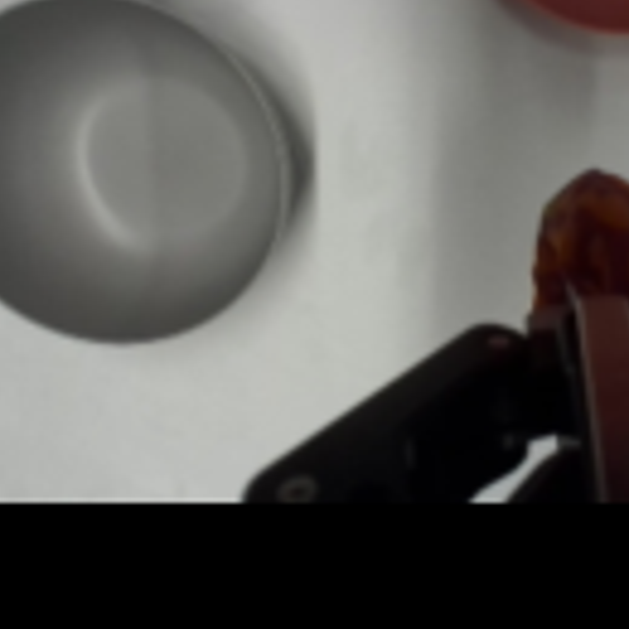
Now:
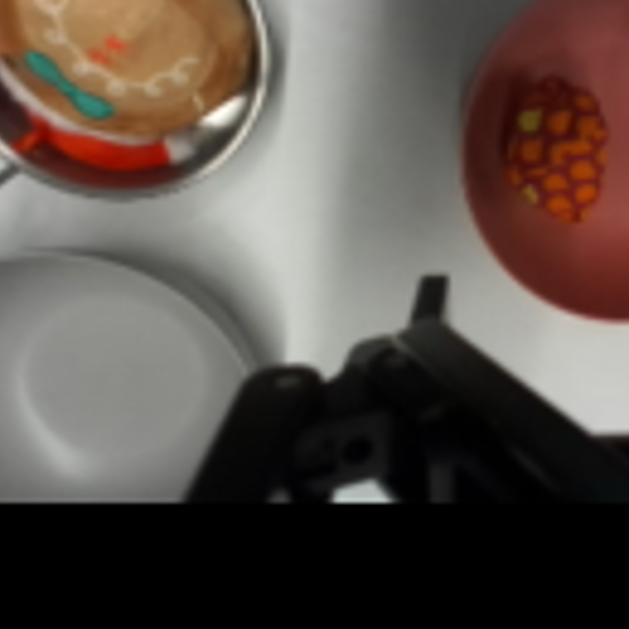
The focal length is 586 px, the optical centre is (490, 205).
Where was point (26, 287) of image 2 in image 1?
[81, 65]
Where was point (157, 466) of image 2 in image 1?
[216, 246]
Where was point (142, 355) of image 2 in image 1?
[192, 139]
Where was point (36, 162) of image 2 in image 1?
out of view
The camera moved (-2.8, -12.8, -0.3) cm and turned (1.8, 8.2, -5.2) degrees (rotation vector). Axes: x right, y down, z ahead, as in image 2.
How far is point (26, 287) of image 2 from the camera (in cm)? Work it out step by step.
Match in image 1: (81, 65)
Lens distortion: small
With the camera's turn undone = (81, 65) rotated by (-1.8, -8.2, 5.2) degrees = (-38, 24)
Shift in y = 24 - 287 = -263 px
Pixels from centre = 24 - 205 = -181 px
Depth = (focal length * move down - pixels from centre * move ahead) / shift = (586 * (-12.8) - (-181) * (-0.3)) / (-263) = (-7500.8 - 54.3) / (-263) = -7555.1 / (-263) = 28.7 cm
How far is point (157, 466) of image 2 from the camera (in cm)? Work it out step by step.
Match in image 1: (216, 246)
Lens distortion: small
With the camera's turn undone = (216, 246) rotated by (-1.8, -8.2, 5.2) degrees = (101, 238)
Shift in y = 238 - 466 = -228 px
Pixels from centre = 238 - 205 = 33 px
Depth = (focal length * move down - pixels from centre * move ahead) / shift = (586 * (-12.8) - 33 * (-0.3)) / (-228) = (-7500.8 - (-9.9)) / (-228) = -7490.9 / (-228) = 32.9 cm
